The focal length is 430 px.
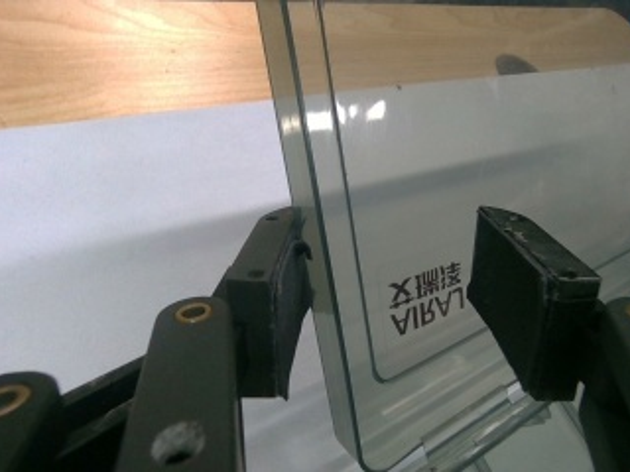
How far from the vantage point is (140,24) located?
232 millimetres

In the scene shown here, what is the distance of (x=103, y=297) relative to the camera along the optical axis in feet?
0.452

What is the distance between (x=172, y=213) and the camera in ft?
0.521

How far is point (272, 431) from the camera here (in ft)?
0.428

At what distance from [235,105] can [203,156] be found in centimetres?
3.3

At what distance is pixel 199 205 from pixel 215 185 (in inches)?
0.44

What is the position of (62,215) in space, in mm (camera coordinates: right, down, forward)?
(-84, -7, 147)

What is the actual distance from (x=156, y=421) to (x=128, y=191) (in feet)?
0.409

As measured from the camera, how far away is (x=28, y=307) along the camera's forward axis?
131 mm

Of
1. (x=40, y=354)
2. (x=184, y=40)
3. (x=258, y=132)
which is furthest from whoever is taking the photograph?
(x=184, y=40)

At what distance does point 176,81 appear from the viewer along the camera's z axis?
219 mm

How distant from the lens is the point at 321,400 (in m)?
0.138

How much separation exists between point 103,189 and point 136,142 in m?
0.025

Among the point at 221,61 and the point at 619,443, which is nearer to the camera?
the point at 619,443

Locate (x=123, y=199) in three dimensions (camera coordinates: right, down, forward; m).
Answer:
(-0.068, -0.013, 0.156)

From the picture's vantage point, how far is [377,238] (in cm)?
12.7

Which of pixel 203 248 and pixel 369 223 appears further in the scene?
pixel 203 248

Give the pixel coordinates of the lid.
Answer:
(520, 148)
